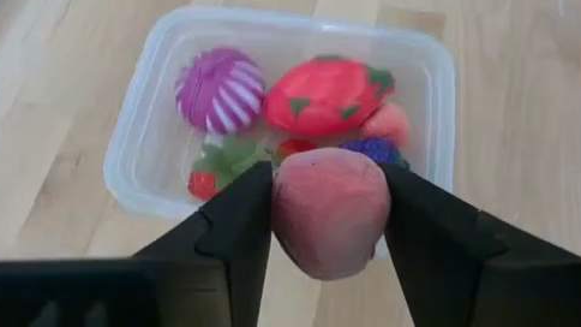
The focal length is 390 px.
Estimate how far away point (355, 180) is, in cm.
8.6
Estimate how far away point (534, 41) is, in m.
0.27
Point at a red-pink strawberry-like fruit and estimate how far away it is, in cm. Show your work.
Location: (327, 94)
Edge pixels: (271, 127), (386, 70)
Size in pixels = √((386 - 271)² + (127 - 70)²) = 128 px
Actual size ≈ 7.4 cm
Depth = focal length · actual size / size in pixels = 390 · 7.4 / 128 = 22.5 cm
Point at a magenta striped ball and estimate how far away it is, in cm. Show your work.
Location: (221, 89)
Edge pixels: (175, 91), (263, 91)
Size in pixels = 263 - 175 = 88 px
Actual size ≈ 5.2 cm
Depth = focal length · actual size / size in pixels = 390 · 5.2 / 88 = 23.0 cm
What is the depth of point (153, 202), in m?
0.19
